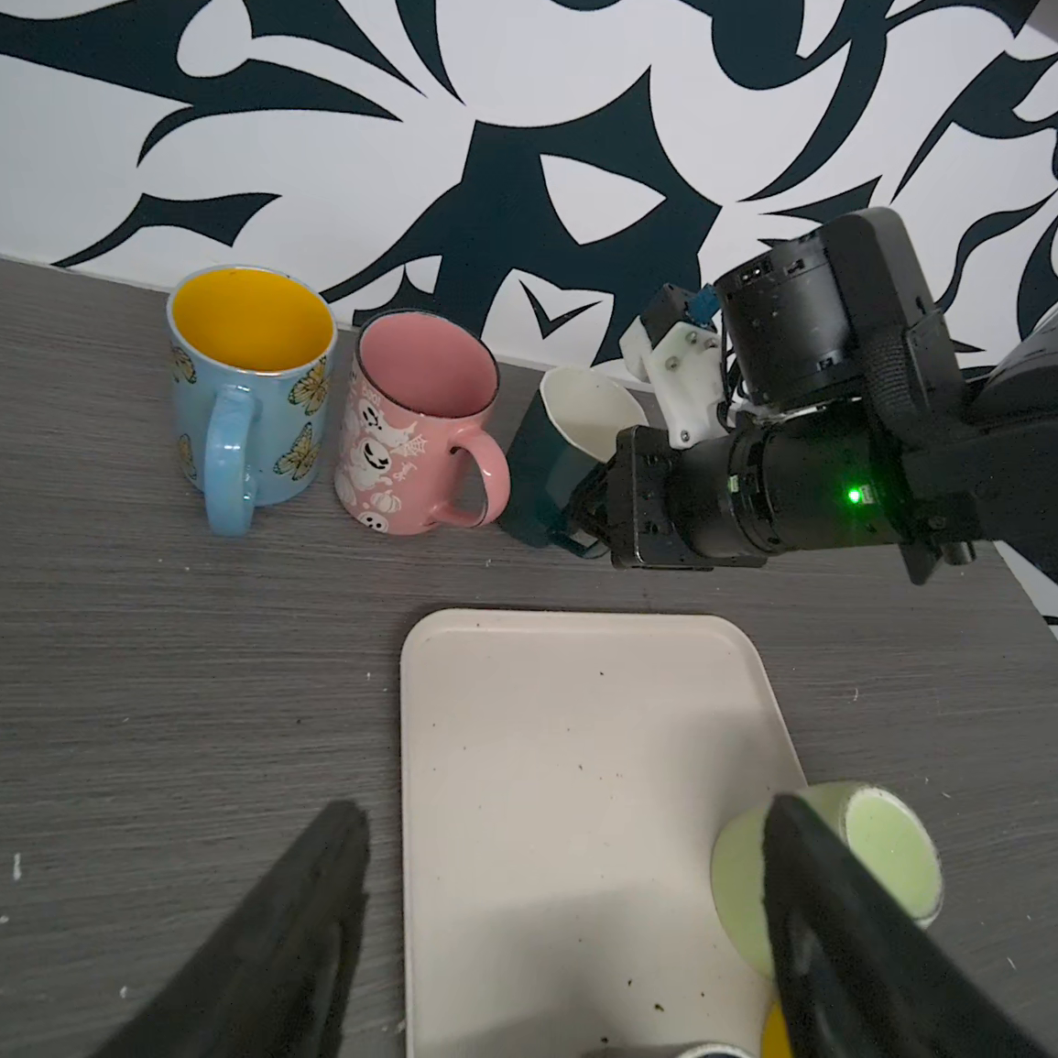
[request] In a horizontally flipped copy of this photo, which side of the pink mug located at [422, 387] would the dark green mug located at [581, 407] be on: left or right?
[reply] left
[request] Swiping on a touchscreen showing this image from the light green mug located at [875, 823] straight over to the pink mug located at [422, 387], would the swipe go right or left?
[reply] left
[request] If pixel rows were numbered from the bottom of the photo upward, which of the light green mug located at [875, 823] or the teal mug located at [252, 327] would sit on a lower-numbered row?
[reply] the light green mug
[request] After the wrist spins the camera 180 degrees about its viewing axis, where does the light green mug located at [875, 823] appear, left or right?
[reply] left
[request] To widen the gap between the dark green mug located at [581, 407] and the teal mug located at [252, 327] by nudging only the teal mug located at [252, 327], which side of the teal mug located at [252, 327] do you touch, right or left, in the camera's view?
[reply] right
